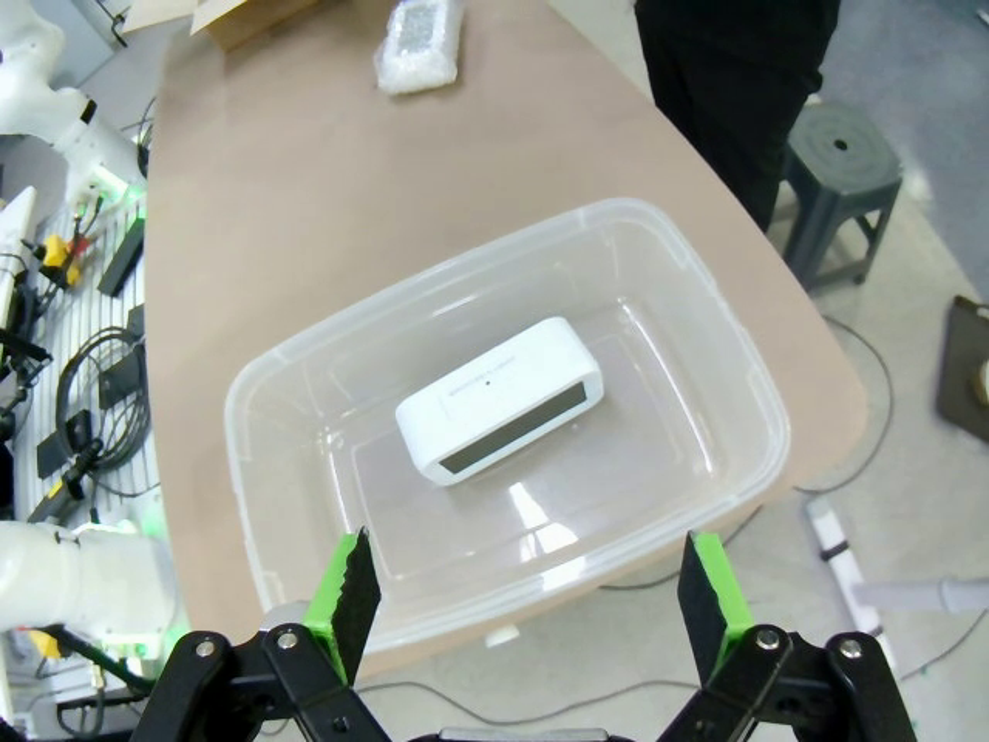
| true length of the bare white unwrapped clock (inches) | 5.2 |
